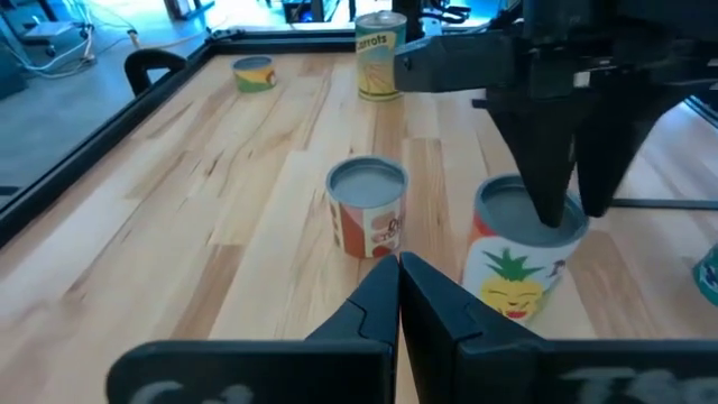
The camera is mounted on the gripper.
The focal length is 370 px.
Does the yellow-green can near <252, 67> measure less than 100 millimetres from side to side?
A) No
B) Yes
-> B) Yes
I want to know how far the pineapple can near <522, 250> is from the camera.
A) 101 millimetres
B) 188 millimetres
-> B) 188 millimetres
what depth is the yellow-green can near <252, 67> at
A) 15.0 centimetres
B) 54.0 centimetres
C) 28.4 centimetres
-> B) 54.0 centimetres
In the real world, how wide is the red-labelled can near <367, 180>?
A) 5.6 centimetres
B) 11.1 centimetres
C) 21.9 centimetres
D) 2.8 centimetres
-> A) 5.6 centimetres
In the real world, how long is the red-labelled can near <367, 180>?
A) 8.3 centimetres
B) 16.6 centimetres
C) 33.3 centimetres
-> A) 8.3 centimetres
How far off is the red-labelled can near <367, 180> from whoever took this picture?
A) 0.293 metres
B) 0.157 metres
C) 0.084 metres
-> A) 0.293 metres
